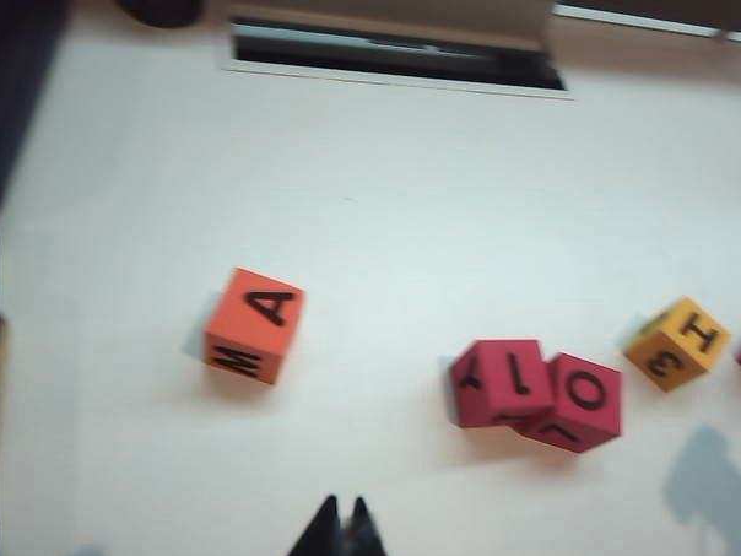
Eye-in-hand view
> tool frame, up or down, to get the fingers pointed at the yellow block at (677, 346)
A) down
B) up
A
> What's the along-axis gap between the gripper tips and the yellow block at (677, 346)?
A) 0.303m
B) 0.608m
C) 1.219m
A
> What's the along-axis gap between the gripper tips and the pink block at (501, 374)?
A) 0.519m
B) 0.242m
B
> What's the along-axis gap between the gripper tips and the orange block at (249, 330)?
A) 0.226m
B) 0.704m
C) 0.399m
A
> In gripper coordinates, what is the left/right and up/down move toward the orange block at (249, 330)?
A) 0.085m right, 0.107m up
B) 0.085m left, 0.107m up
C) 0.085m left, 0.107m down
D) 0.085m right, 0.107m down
C
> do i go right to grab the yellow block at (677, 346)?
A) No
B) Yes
B
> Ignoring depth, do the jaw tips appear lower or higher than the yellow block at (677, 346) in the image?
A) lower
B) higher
A
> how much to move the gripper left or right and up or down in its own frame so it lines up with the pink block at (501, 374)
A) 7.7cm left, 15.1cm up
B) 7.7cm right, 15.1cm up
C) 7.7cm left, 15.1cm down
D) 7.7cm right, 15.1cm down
D
